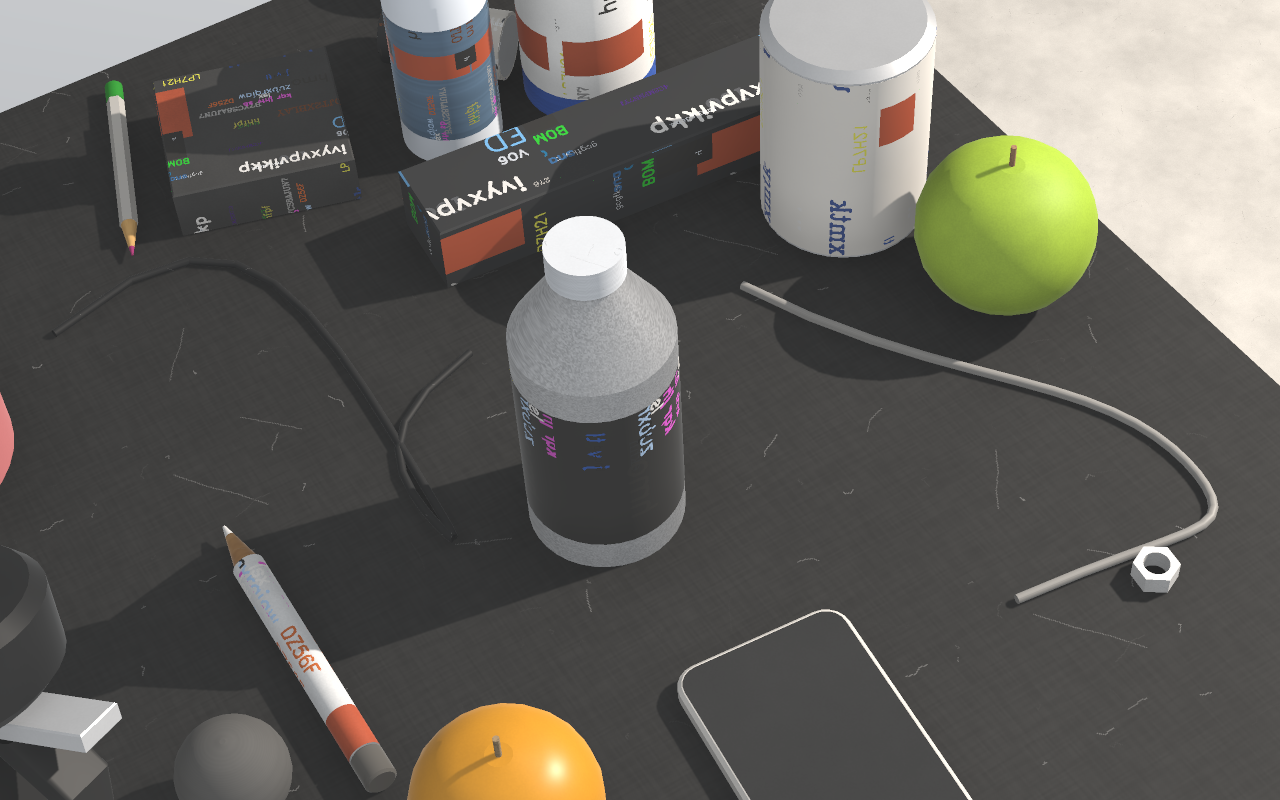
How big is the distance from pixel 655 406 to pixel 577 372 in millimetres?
38

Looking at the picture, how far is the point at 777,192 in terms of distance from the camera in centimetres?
101.2

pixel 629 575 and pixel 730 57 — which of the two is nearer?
pixel 629 575

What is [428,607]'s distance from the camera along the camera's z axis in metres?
0.91

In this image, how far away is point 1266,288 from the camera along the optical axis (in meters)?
1.84

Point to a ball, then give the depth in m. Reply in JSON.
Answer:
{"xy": [233, 761], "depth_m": 0.823}

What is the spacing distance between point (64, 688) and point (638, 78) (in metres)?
0.39

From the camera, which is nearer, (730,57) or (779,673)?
(779,673)

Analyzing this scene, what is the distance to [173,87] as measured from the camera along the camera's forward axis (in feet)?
3.55

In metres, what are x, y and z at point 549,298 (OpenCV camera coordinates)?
(-0.033, -0.037, 0.839)

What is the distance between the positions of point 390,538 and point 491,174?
0.18 meters

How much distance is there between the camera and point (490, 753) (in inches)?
31.23

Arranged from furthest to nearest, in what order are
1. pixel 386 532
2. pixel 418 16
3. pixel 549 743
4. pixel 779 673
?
1. pixel 418 16
2. pixel 386 532
3. pixel 779 673
4. pixel 549 743

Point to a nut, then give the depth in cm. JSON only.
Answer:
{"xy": [1157, 559], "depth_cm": 90.8}

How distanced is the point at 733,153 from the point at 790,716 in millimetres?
299

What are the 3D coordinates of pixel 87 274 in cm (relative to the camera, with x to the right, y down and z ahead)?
(-24.9, -5.7, 104.1)

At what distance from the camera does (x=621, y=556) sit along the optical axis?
918 mm

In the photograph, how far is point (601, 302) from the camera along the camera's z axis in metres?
0.83

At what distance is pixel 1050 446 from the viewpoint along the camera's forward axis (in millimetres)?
952
